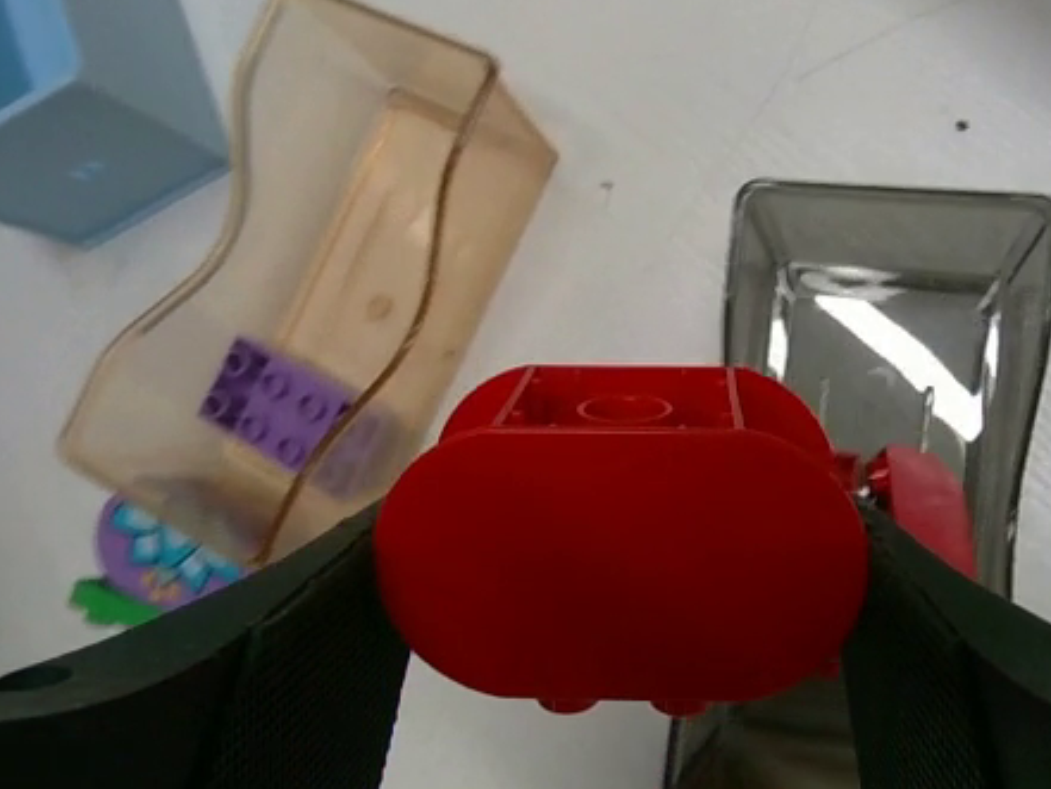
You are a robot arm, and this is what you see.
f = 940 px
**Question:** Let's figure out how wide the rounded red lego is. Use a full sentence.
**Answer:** From the image, the width of the rounded red lego is estimated at 6.1 centimetres.

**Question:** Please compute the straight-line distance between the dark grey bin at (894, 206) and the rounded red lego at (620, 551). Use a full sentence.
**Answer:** Taking depth into account, the dark grey bin at (894, 206) and the rounded red lego are 15.5 centimetres apart.

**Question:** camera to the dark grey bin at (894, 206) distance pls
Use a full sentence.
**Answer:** The dark grey bin at (894, 206) lies at roughly 23.8 centimetres from the camera.

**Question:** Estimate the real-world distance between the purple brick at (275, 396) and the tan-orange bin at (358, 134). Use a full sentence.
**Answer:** The 3D distance between the purple brick and the tan-orange bin at (358, 134) comes to 10.2 centimetres.

